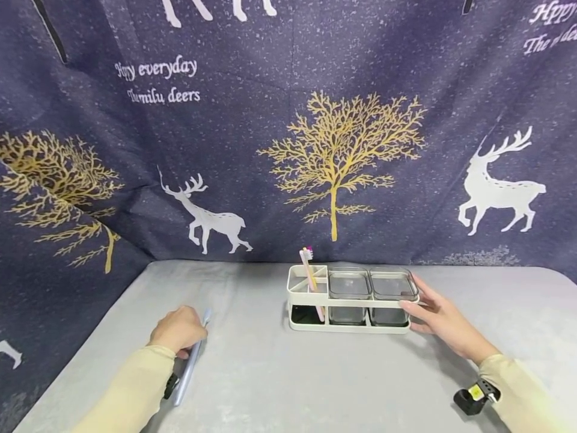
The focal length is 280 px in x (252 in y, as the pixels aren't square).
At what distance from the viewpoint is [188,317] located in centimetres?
47.1

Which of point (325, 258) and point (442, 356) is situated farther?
point (325, 258)

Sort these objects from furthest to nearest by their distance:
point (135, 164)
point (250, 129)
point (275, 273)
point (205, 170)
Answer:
point (275, 273) → point (135, 164) → point (205, 170) → point (250, 129)

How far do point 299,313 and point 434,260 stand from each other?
0.359m

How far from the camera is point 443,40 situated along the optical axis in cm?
40.8

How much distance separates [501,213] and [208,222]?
0.621 meters

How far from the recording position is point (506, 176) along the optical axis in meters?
0.529

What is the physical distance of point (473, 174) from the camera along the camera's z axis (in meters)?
0.538

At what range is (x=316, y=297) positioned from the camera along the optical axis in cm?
48.6

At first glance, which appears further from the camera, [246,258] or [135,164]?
[246,258]

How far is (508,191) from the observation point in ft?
1.785

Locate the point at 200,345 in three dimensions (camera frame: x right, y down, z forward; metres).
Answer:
(-0.161, 0.261, 0.516)

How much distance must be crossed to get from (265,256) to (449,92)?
517mm

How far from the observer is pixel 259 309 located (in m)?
0.585

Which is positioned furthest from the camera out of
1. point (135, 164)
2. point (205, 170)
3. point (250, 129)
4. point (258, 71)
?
point (135, 164)

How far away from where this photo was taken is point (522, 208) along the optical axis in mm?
566

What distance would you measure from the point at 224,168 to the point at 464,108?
1.313ft

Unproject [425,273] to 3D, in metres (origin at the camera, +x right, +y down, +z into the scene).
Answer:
(0.314, 0.146, 0.645)

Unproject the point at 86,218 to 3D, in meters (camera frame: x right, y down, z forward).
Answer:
(-0.312, 0.005, 0.438)

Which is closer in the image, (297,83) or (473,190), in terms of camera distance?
(297,83)

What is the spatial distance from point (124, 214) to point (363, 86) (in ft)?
1.738

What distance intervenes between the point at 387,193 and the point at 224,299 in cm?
41.8

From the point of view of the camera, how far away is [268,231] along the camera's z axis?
0.599m
